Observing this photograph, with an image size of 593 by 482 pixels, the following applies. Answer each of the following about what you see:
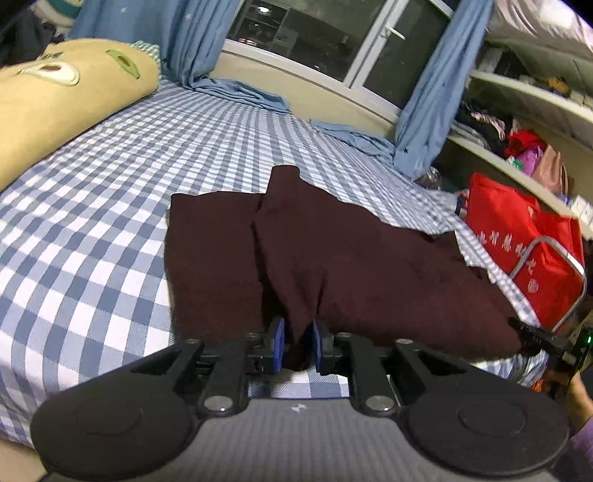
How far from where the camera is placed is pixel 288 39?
1.221m

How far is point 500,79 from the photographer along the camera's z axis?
100.4 cm

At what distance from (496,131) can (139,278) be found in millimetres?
1641

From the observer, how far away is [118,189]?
287 mm

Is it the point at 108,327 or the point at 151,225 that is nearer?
the point at 108,327

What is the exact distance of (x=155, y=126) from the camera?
20.12 inches

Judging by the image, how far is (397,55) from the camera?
1.323 meters

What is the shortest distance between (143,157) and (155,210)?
0.531 feet

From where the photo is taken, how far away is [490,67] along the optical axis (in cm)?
112.8

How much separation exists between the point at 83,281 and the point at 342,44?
1770mm

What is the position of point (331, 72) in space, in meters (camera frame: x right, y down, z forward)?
(0.181, -1.123, 1.390)

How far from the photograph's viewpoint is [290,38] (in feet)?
4.004

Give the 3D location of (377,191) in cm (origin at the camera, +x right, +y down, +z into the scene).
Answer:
(22.9, -20.2, 79.5)

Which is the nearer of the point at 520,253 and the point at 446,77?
the point at 520,253

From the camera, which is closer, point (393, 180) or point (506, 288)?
point (506, 288)

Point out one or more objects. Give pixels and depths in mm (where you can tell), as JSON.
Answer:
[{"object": "blue-and-white checked bedsheet", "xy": [92, 207], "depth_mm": 240}, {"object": "maroon garment", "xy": [333, 267]}]

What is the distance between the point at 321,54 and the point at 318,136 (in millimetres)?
672

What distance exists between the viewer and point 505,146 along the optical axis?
106.9cm
